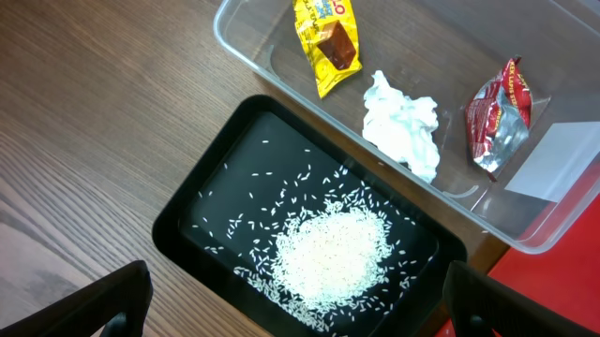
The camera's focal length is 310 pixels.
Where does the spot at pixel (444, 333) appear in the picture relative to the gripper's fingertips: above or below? below
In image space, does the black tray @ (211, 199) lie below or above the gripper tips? above
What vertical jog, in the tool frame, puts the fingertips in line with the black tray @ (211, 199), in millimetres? down 105 mm
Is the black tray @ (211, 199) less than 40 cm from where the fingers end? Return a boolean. true
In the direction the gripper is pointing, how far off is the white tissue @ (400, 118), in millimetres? 217 mm
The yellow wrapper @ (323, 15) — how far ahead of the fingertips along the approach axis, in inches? 9.2 in
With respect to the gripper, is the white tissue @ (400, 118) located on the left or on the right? right
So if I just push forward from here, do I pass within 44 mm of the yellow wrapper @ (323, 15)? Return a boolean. false
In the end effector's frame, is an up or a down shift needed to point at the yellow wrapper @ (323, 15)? up
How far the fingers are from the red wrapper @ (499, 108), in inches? 10.8 in
